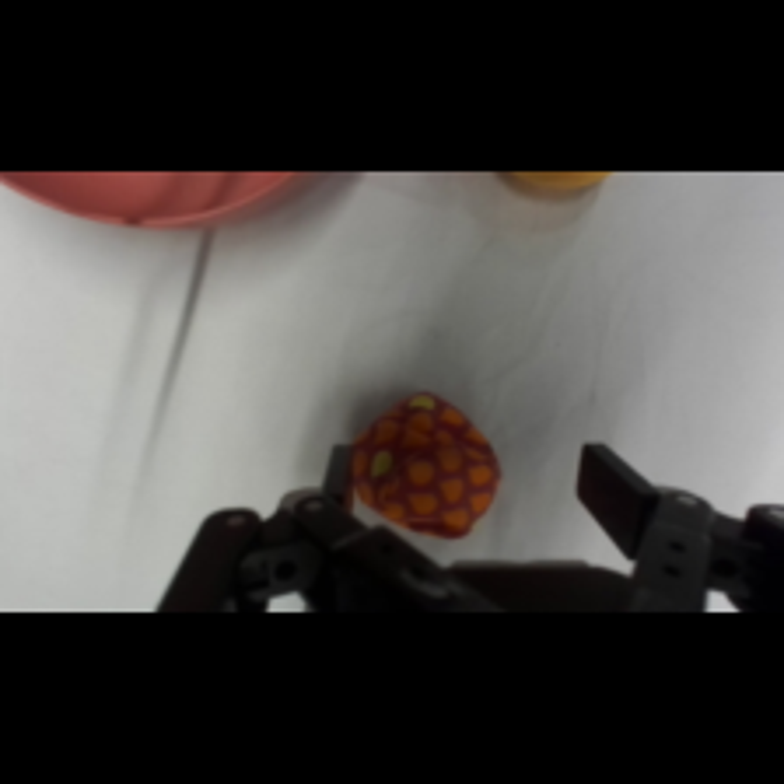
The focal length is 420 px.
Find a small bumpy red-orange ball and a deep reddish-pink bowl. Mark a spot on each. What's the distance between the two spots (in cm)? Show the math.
Small bumpy red-orange ball: pixel (428, 463), depth ≈ 17.1 cm
Deep reddish-pink bowl: pixel (148, 194), depth ≈ 19.2 cm
Gap across the image ≈ 17.3 cm
Depth gap = 19.2 − 17.1 = 2.1 cm
Straight-line distance = √(gap across the image² + depth gap²) = √(17.3² + 2.1²) = 17.4 cm
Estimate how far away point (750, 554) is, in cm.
10.3
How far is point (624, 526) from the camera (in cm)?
12.2
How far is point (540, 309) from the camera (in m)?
0.220
